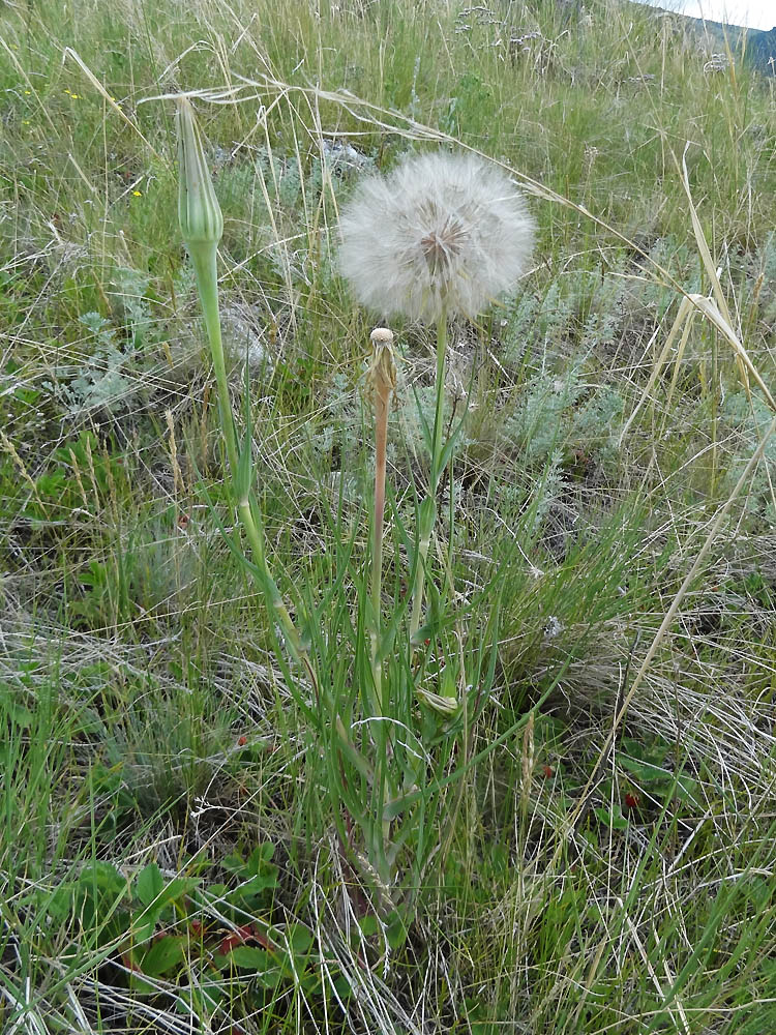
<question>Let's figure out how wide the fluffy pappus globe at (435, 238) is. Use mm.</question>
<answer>approx. 96 millimetres</answer>
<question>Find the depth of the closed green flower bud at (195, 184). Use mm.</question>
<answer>approx. 452 millimetres</answer>
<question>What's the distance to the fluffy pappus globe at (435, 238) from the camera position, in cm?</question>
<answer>approx. 53.7 centimetres</answer>
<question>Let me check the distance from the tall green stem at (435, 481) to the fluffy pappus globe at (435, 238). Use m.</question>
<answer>approx. 0.117 metres</answer>
